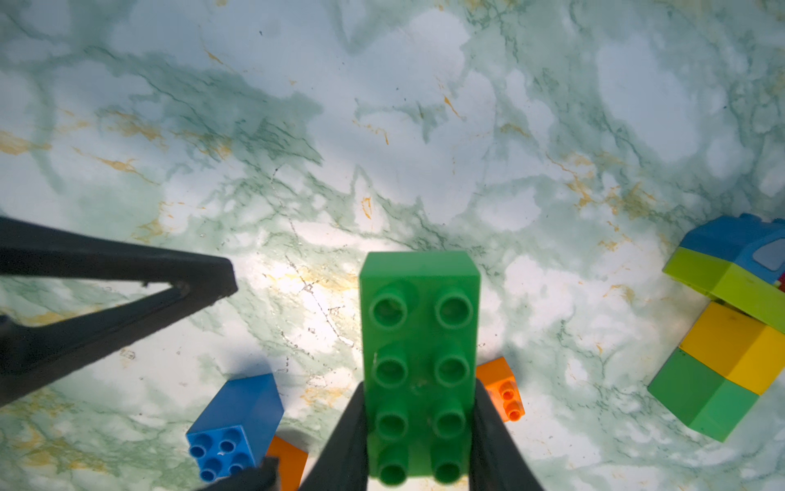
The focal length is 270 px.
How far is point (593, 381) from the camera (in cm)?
20.6
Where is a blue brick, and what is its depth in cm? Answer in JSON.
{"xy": [230, 435], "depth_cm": 15.3}
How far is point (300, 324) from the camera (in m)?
0.18
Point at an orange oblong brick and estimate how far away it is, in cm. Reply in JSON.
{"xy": [494, 374], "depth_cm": 18.5}
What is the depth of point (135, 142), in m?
0.15
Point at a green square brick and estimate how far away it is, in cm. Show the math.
Position in the image: (704, 399)
Opposite edges: (685, 423), (715, 372)
Apparent size = √((715 - 685)² + (423 - 372)²) = 59 px
Actual size ≈ 3.7 cm
Depth = focal length · actual size / apparent size = 270 · 3.7 / 59 = 16.9 cm
